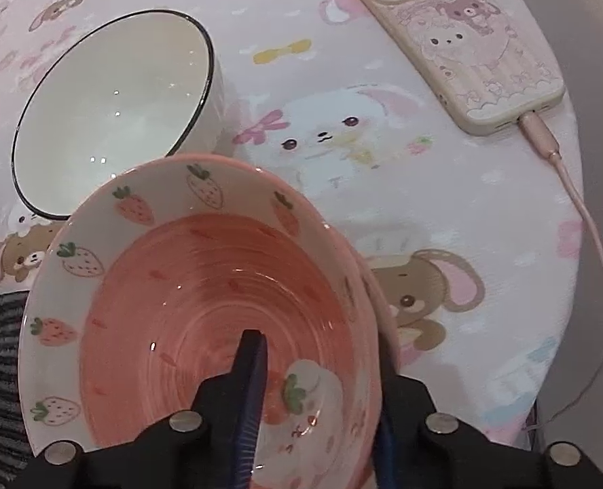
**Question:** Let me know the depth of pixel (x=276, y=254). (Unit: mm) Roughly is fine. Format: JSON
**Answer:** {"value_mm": 133}

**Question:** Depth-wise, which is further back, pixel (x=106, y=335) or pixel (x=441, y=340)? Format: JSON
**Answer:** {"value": "pixel (x=441, y=340)"}

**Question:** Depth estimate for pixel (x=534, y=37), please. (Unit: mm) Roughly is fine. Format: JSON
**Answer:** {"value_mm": 200}

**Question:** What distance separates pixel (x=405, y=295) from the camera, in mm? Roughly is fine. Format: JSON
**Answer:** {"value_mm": 180}

